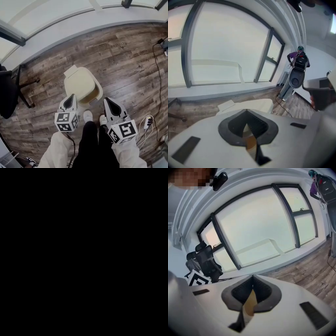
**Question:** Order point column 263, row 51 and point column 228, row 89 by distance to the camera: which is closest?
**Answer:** Point column 228, row 89.

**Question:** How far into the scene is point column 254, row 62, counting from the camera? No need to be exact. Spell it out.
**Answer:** One thousand two hundred fifty-seven millimetres.

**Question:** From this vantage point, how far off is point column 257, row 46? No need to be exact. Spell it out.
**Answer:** One thousand forty-nine millimetres.

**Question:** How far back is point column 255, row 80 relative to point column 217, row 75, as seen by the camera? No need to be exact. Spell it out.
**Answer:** Six hundred ninety-two millimetres.

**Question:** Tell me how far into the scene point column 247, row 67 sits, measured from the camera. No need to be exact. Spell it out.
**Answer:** One thousand one hundred ninety-eight millimetres.

